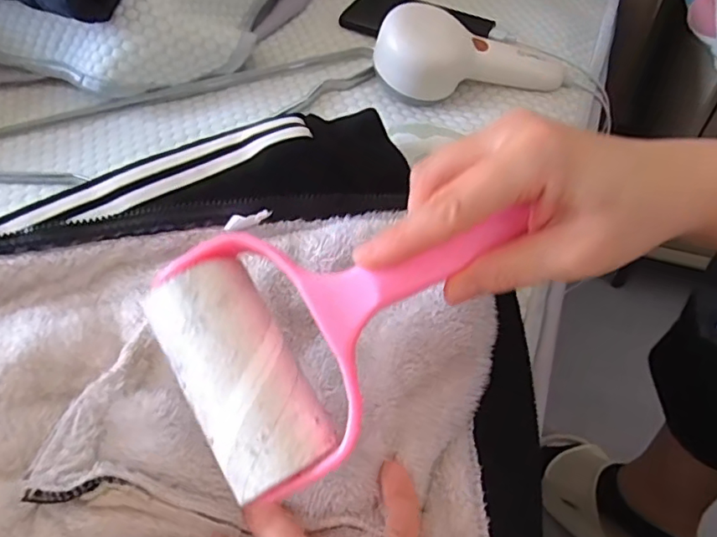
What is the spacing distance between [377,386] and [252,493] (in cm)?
9.4

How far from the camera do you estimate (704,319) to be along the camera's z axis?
0.867 ft

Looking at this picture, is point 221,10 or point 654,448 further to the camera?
point 654,448

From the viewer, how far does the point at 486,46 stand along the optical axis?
0.467 metres

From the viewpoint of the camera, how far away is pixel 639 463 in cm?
59.9

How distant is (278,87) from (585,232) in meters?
0.363

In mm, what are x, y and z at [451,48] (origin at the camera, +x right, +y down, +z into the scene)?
(79, -184, 450)

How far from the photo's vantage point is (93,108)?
0.501 metres

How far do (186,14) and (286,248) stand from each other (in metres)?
0.264

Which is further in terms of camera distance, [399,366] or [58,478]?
[399,366]

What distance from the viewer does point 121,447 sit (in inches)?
10.79

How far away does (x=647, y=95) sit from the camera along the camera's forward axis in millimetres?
989

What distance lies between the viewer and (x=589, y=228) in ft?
0.704

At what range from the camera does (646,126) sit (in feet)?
3.481

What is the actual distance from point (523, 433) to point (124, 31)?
16.99 inches

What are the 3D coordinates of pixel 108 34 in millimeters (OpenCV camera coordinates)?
(-200, -190, 463)

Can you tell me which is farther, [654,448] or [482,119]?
[654,448]

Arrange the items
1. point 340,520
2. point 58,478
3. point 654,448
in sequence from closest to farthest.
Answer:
point 58,478 → point 340,520 → point 654,448

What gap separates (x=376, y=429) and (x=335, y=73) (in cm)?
34.5

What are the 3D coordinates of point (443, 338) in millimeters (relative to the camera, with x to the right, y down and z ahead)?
(49, 39, 310)

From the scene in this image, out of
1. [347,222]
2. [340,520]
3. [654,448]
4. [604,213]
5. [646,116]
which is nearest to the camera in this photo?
[604,213]

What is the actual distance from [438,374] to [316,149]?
0.175 m

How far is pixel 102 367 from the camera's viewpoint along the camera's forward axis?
1.031 feet
